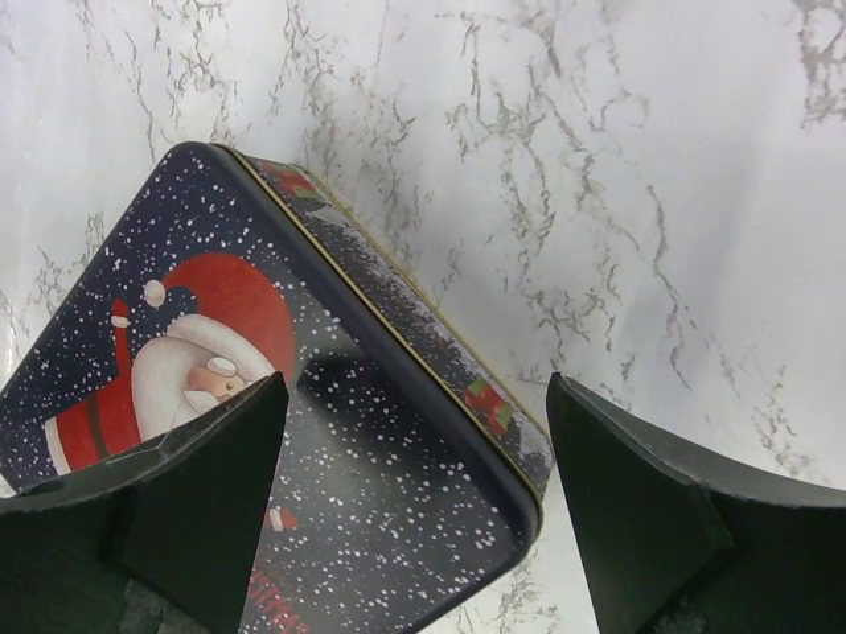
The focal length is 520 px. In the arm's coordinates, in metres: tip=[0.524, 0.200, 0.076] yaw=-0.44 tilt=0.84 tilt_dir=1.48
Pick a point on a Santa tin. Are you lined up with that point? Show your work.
Santa tin: at (233, 276)
Spot straight below the gripper: (414, 390)
Gap right in the image ≈ -0.058 m
Gap up in the image ≈ 0.032 m
Image right, in the arm's axes = (cos(yaw), sin(yaw)) = (cos(-0.44), sin(-0.44)) = (0.905, -0.426)
Image up, in the arm's axes = (-sin(yaw), cos(yaw)) = (0.426, 0.905)
Move = gap right * image right + gap up * image up = -0.058 * (0.905, -0.426) + 0.032 * (0.426, 0.905) = (-0.039, 0.054) m
Target = tip + move = (0.524, 0.200) + (-0.039, 0.054) = (0.485, 0.254) m
Distance to move = sqrt((-0.039)^2 + 0.054^2) = 0.067 m
Lined up (within 0.02 m)? 0.067 >= 0.02, so no
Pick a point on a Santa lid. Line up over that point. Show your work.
Santa lid: at (242, 322)
Spot straight below the gripper: (414, 390)
Gap right in the image ≈ -0.056 m
Gap up in the image ≈ 0.018 m
Image right, in the arm's axes = (cos(yaw), sin(yaw)) = (cos(-0.44), sin(-0.44)) = (0.905, -0.426)
Image up, in the arm's axes = (-sin(yaw), cos(yaw)) = (0.426, 0.905)
Move = gap right * image right + gap up * image up = -0.056 * (0.905, -0.426) + 0.018 * (0.426, 0.905) = (-0.043, 0.040) m
Target = tip + move = (0.524, 0.200) + (-0.043, 0.040) = (0.481, 0.240) m
Distance to move = sqrt((-0.043)^2 + 0.040^2) = 0.059 m
Already lined up (within 0.02 m)? 0.059 >= 0.02, so no
